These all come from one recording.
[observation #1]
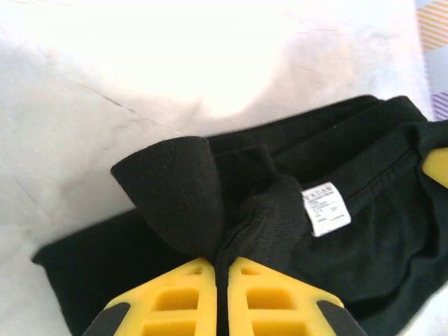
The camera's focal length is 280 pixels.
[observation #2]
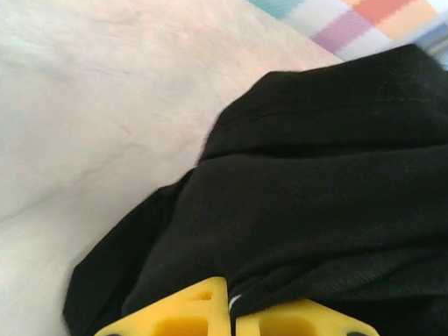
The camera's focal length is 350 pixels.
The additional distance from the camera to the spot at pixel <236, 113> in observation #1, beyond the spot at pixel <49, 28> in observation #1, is 70mm.
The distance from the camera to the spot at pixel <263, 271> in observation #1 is 79mm.
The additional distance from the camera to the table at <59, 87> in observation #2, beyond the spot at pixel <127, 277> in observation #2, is 40mm.
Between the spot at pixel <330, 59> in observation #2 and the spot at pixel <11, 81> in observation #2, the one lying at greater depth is the spot at pixel <330, 59> in observation #2.
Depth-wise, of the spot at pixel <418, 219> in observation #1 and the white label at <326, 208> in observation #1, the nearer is the white label at <326, 208> in observation #1.
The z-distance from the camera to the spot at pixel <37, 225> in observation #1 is 123mm.
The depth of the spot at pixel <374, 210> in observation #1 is 174mm.
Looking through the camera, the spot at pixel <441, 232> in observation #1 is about 184mm away.
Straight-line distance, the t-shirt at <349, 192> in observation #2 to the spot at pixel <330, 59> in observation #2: 617mm.
